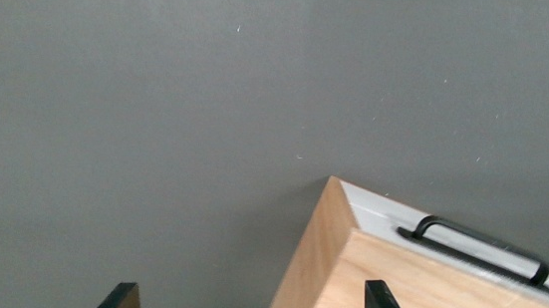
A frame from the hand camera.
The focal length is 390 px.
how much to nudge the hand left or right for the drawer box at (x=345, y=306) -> Right 81 millimetres
